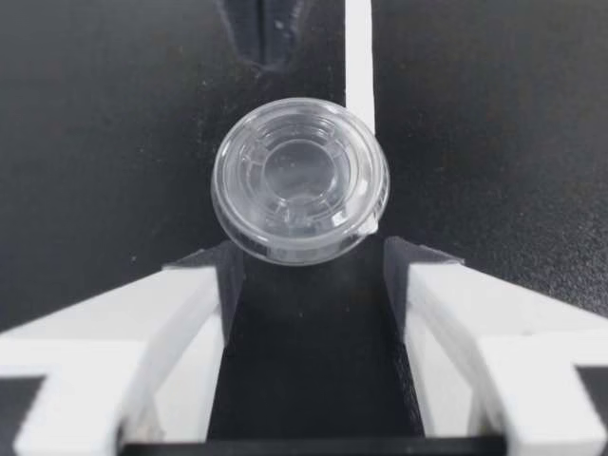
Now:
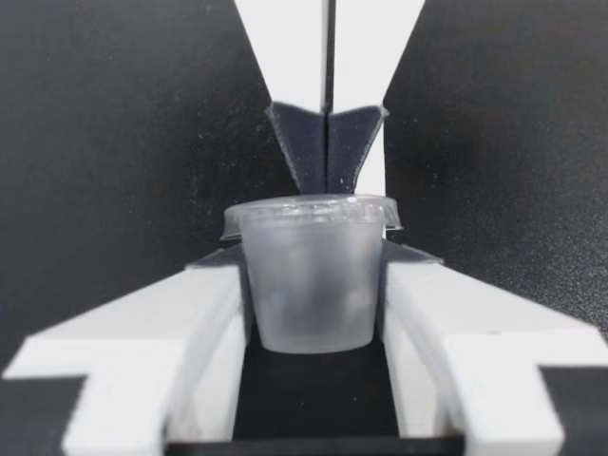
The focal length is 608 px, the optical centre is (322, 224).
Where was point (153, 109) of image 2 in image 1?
[159, 60]
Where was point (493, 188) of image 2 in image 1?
[474, 123]
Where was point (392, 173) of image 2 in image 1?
[381, 112]
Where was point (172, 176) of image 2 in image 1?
[179, 119]
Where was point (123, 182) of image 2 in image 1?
[134, 126]
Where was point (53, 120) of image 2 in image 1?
[67, 72]
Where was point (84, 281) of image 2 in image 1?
[101, 213]
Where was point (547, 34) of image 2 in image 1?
out of view
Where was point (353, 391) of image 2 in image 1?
[349, 303]
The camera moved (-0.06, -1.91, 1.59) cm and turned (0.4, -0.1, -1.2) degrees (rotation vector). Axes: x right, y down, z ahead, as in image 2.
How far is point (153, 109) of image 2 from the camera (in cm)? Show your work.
Same point in image 1: (159, 60)
Lens distortion: small
Without the rotation = (159, 60) rotated by (-0.4, 0.1, 1.2) degrees = (164, 61)
Disparity in y = 61 − 109 = -48 px
Pixels from centre = 61 − 224 = -163 px
Depth = (focal length × move down − pixels from centre × move ahead) / disparity = (608 × (-1.91) − (-163) × 1.59) / (-48) = (-1161.28 − (-259.17)) / (-48) = -902.11 / (-48) = 18.8 cm
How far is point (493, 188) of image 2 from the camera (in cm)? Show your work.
Same point in image 1: (474, 123)
Lens distortion: small
Without the rotation = (474, 123) rotated by (-0.4, 0.1, 1.2) degrees = (477, 131)
Disparity in y = 131 − 188 = -57 px
Pixels from centre = 131 − 224 = -93 px
Depth = (focal length × move down − pixels from centre × move ahead) / disparity = (608 × (-1.91) − (-93) × 1.59) / (-57) = (-1161.28 − (-147.87)) / (-57) = -1013.41 / (-57) = 17.8 cm
